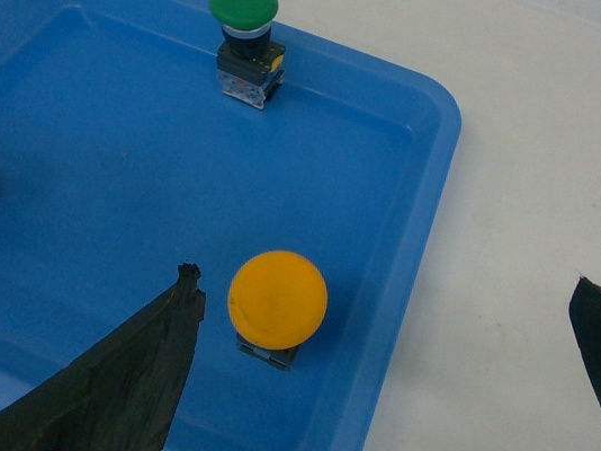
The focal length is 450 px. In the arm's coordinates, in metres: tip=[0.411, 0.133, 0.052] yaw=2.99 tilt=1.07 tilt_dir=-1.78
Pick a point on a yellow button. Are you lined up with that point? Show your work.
Yellow button: pixel (277, 299)
Spot straight below the gripper: (339, 380)
Offset right in the picture: about -0.028 m
Offset up in the picture: about 0.021 m
Picture right, in the arm's axes = (cos(yaw), sin(yaw)) = (cos(2.99), sin(2.99)) = (-0.989, 0.151)
Picture up, in the arm's axes = (-sin(yaw), cos(yaw)) = (-0.151, -0.989)
Move = offset right * picture right + offset up * picture up = -0.028 * (-0.989, 0.151) + 0.021 * (-0.151, -0.989) = (0.025, -0.025) m
Target = tip + move = (0.411, 0.133) + (0.025, -0.025) = (0.436, 0.108) m
Length of the move = sqrt(0.025^2 + (-0.025)^2) = 0.035 m
Lined up (within 0.02 m)? 0.035 >= 0.02, so no
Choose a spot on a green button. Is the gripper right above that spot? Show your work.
Green button: pixel (244, 5)
Spot straight below the gripper: (339, 380)
Offset right in the picture: about -0.061 m
Offset up in the picture: about 0.182 m
Picture right, in the arm's axes = (cos(yaw), sin(yaw)) = (cos(2.99), sin(2.99)) = (-0.989, 0.151)
Picture up, in the arm's axes = (-sin(yaw), cos(yaw)) = (-0.151, -0.989)
Move = offset right * picture right + offset up * picture up = -0.061 * (-0.989, 0.151) + 0.182 * (-0.151, -0.989) = (0.033, -0.189) m
Target = tip + move = (0.411, 0.133) + (0.033, -0.189) = (0.444, -0.056) m
Length of the move = sqrt(0.033^2 + (-0.189)^2) = 0.192 m
Lined up (within 0.02 m)? 0.192 >= 0.02, so no
